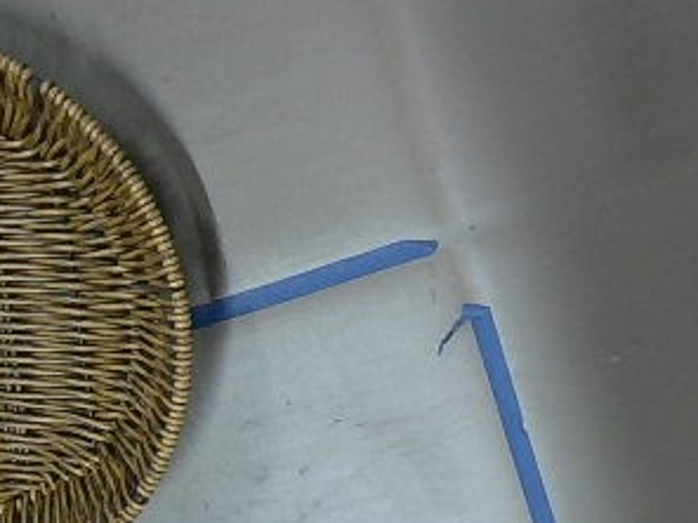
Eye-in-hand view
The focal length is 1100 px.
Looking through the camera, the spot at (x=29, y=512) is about fifty-one centimetres away.
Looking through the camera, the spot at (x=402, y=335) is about forty-nine centimetres away.
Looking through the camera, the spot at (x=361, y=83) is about forty-eight centimetres away.
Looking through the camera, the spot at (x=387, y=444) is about fifty centimetres away.
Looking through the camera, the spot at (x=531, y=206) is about forty-eight centimetres away.
